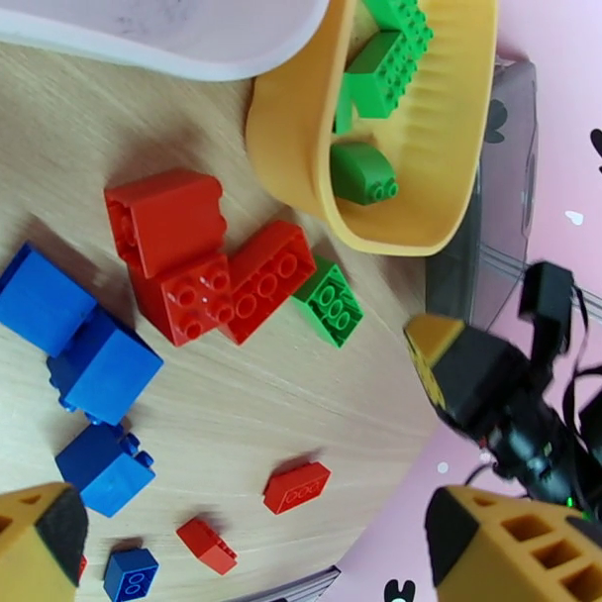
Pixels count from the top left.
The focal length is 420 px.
Suppose the image were accidentally flipped top-to-bottom. On which side of centre would the glossy blue plastic brick at (132, 569) then be, left or right?
Answer:
left
Scanning the camera image from right to left, does the green brick at (325, 299) show up later than the gripper?
Answer:
no
To push the glossy blue plastic brick at (132, 569) away from the green brick at (325, 299), which side of the glossy blue plastic brick at (132, 569) does my hand go on, left or right, from the camera's view?
Answer:
right
